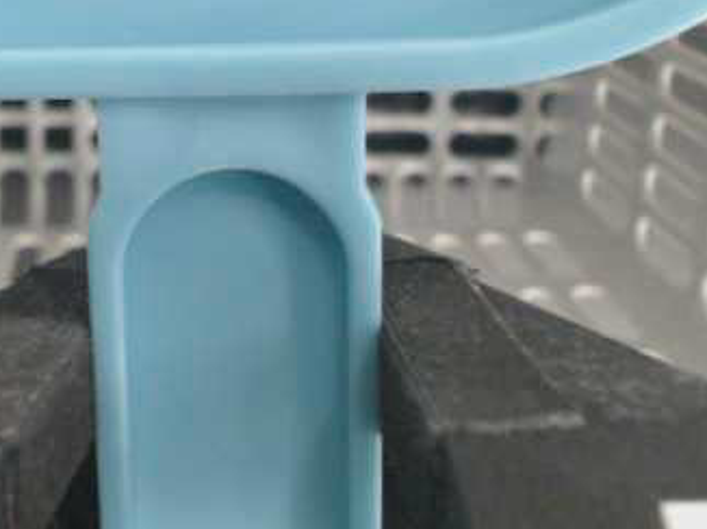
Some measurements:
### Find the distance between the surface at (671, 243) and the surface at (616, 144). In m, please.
0.045 meters

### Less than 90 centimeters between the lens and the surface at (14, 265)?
yes

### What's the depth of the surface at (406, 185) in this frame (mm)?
461 millimeters

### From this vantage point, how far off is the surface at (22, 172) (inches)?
17.4 inches

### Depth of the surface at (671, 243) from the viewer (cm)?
39.7 centimeters

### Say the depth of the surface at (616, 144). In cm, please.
42.8 centimeters

